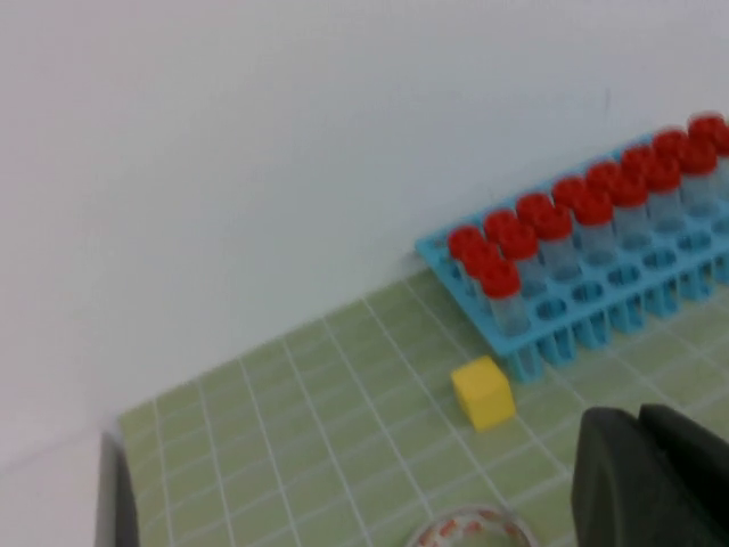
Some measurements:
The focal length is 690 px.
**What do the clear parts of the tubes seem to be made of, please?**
They seem to be made of clear plastic or glass.

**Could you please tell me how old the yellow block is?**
I'm sorry, but the photo can't show how old the yellow block is.

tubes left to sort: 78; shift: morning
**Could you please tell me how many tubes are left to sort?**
78 tubes.

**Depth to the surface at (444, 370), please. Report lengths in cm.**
Around 61.0 centimetres.

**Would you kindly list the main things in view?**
Capped tubes, a blue rack, a yellow block, a round object, dark gripper parts and a tabletop with lines.

